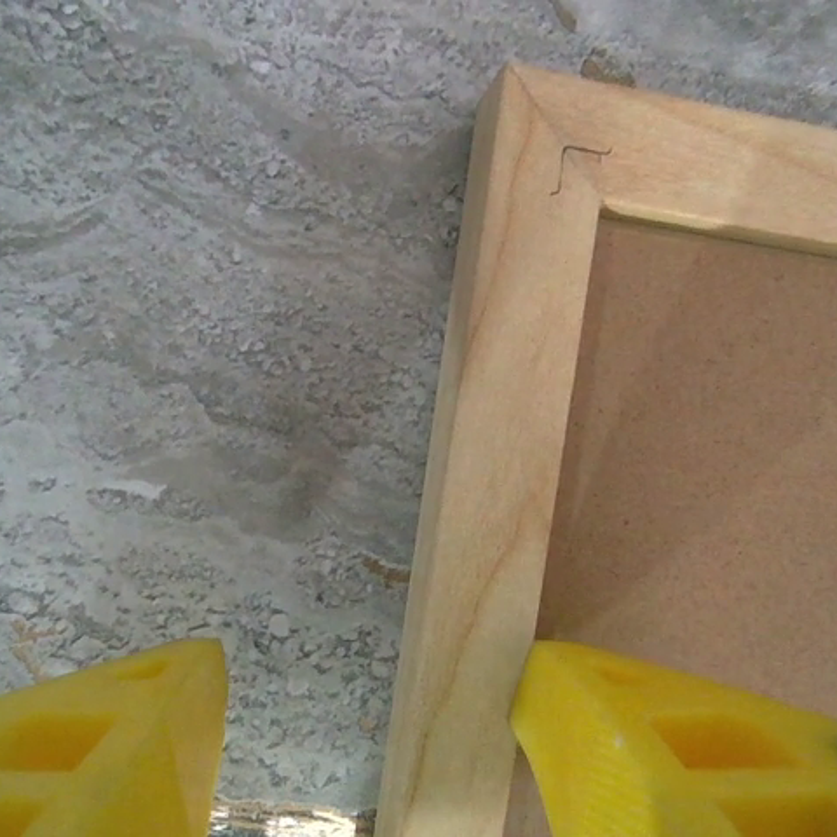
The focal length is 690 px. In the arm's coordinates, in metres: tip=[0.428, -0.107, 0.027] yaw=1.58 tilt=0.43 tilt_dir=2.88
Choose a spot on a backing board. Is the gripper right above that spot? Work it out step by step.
Backing board: at (748, 489)
Spot straight below the gripper: (373, 647)
Offset right in the image ≈ 0.057 m
Offset up in the image ≈ 0.023 m
Image right, in the arm's axes = (cos(yaw), sin(yaw)) = (cos(1.58), sin(1.58)) = (-0.009, 1.000)
Image up, in the arm's axes = (-sin(yaw), cos(yaw)) = (-1.000, -0.009)
Move = offset right × image right + offset up × image up = 0.057 × (-0.009, 1.000) + 0.023 × (-1.000, -0.009) = (-0.024, 0.057) m
New position = tip + move = (0.428, -0.107) + (-0.024, 0.057) = (0.404, -0.050) m
Distance to move = √((-0.024)² + 0.057²) = 0.062 m
Lined up (within 0.02 m)? 0.062 ≥ 0.02, so no
